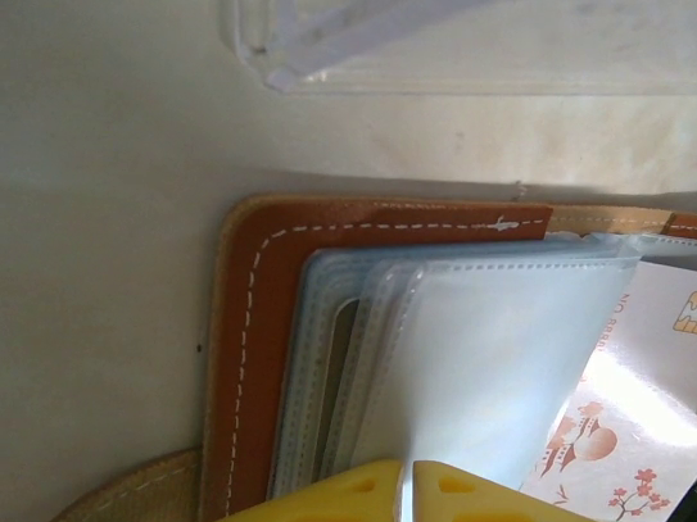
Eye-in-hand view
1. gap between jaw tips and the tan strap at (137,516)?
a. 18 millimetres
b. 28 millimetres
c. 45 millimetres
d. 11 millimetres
c
